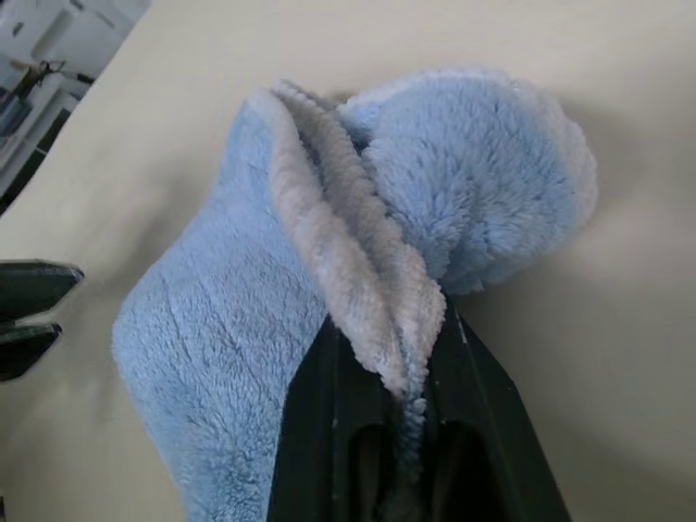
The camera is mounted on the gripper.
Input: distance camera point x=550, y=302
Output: 9.0 cm
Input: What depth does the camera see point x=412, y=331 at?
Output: 6.4 cm
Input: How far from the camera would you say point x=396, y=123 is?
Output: 8.8 cm
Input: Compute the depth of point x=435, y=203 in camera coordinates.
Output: 7.8 cm
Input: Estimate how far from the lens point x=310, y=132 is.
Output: 10.5 cm
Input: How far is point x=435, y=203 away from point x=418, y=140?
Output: 1.3 cm
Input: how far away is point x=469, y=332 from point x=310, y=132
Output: 6.3 cm
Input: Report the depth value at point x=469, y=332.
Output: 6.8 cm
